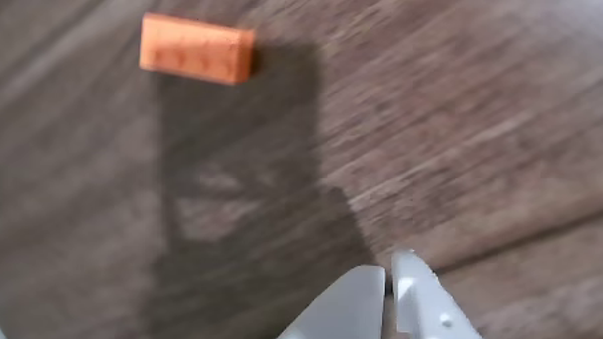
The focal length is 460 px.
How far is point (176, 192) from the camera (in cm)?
17.1
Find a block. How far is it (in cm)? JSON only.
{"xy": [197, 47], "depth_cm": 14.9}
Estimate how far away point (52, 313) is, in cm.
19.3
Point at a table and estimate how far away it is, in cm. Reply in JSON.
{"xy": [585, 19], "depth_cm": 12.9}
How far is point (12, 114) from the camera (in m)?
0.189
